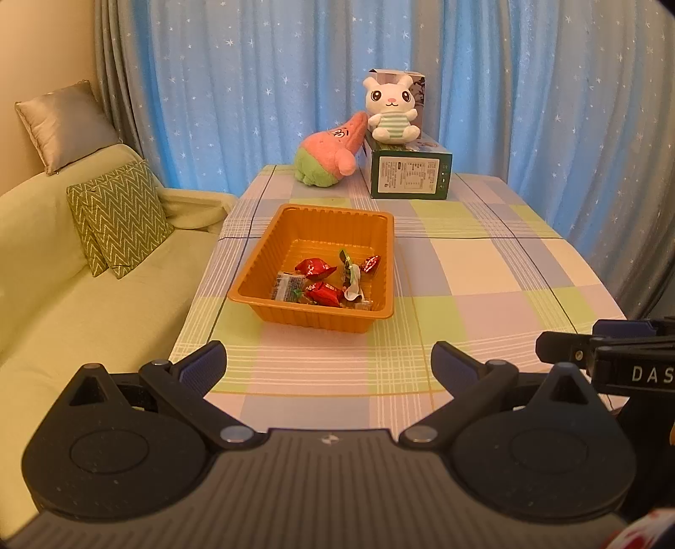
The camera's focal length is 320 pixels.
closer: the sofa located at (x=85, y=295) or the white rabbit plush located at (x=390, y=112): the white rabbit plush
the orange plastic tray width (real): 8.4 inches
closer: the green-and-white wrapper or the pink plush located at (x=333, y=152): the green-and-white wrapper
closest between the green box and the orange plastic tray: the orange plastic tray
